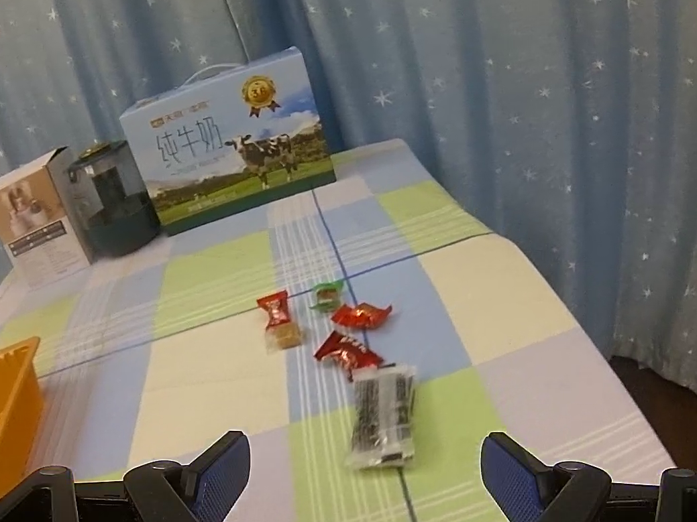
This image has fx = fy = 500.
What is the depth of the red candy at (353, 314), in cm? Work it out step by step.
True span ≈ 4.8 cm
Opposite edges: (334, 313), (387, 318)
Apparent span = √((387 − 334)² + (318 − 313)²) = 53 px
Depth = focal length × true span ÷ apparent span = 500 × 4.8 ÷ 53 = 45.3 cm
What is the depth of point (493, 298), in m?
0.44
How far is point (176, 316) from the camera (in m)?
0.54
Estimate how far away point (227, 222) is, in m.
0.71
